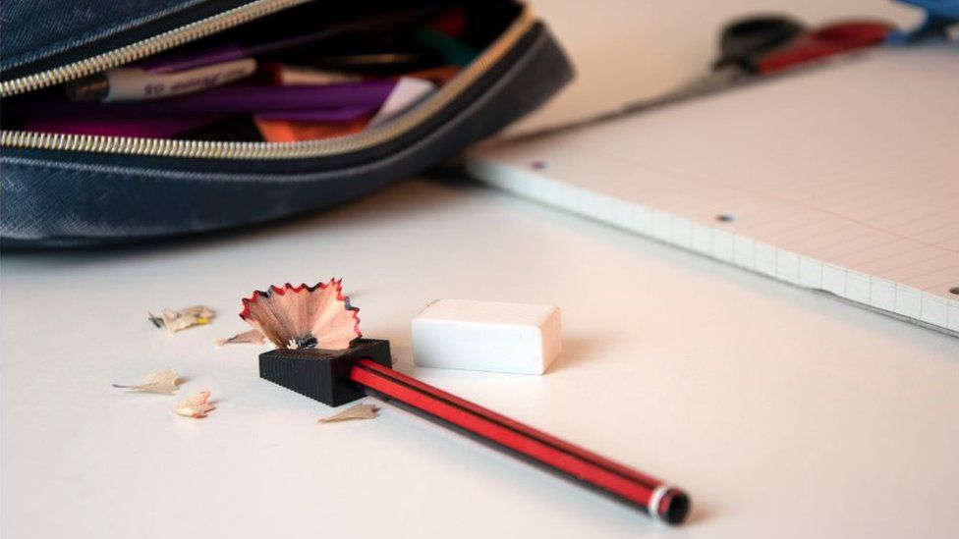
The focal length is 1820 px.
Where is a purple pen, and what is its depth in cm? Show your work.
Pixel: (228, 100)
Endpoints: (22, 112), (393, 85)
Apparent size = sqrt((393 - 22)**2 + (112 - 85)**2) = 372 px
True size ~ 11.9 cm
Depth = focal length * true size / apparent size = 1820 * 11.9 / 372 = 58.2 cm
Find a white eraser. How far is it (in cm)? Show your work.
Pixel: (487, 337)
Endpoints: (413, 335), (560, 337)
Apparent size = sqrt((560 - 413)**2 + (337 - 335)**2) = 147 px
True size ~ 3.7 cm
Depth = focal length * true size / apparent size = 1820 * 3.7 / 147 = 45.8 cm
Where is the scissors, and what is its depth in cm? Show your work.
Pixel: (771, 51)
Endpoints: (622, 110), (891, 26)
Apparent size = sqrt((891 - 622)**2 + (110 - 26)**2) = 282 px
True size ~ 11.5 cm
Depth = focal length * true size / apparent size = 1820 * 11.5 / 282 = 74.2 cm
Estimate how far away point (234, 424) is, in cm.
44.8
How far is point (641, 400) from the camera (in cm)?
44.3
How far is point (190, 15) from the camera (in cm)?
53.3
